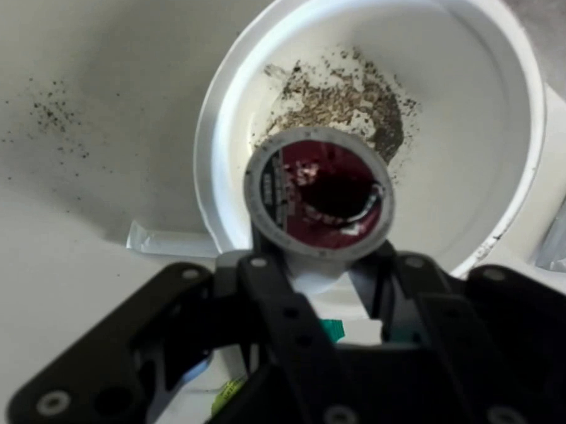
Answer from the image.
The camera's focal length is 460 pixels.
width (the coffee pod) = 47mm.
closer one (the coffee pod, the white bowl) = The coffee pod.
